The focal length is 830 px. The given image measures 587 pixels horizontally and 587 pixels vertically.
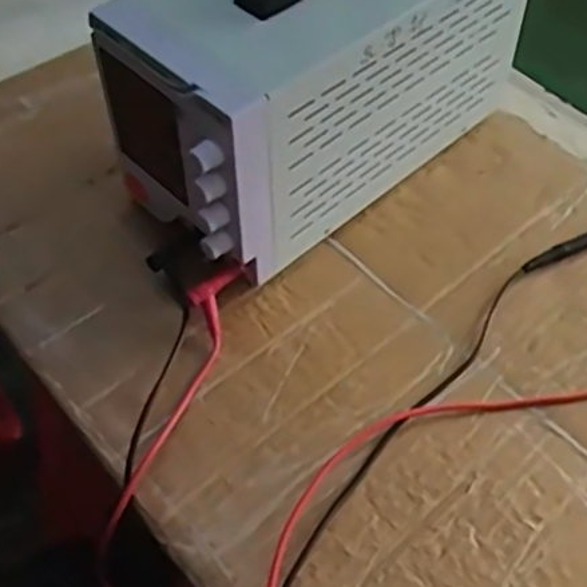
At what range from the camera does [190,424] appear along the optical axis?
0.467 meters

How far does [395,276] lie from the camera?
530mm

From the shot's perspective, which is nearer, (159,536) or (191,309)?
(159,536)

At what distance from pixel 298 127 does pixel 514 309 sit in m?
0.181

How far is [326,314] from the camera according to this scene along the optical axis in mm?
513

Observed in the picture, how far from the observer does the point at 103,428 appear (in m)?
0.469

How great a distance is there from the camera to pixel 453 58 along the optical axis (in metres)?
0.524

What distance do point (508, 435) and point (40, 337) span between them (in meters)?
0.279

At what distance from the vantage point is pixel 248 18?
1.477ft

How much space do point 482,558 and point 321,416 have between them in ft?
0.370

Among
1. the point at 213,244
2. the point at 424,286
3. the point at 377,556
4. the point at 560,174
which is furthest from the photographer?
the point at 560,174

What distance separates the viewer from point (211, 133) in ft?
1.385

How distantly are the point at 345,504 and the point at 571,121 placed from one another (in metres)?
0.367

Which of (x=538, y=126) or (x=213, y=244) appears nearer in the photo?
(x=213, y=244)

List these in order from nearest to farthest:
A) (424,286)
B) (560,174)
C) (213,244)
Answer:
(213,244) → (424,286) → (560,174)

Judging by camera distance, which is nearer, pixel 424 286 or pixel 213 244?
pixel 213 244

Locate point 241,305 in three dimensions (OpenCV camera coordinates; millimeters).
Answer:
(-32, 7, 517)

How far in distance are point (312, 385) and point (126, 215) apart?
18.4cm

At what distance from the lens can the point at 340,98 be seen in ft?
1.506

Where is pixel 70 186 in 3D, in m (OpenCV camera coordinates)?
(-0.154, -0.074, 0.576)

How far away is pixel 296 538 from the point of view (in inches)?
16.42

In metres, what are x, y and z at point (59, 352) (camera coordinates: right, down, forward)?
(-0.138, 0.034, 0.498)

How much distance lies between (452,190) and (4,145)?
0.326 m
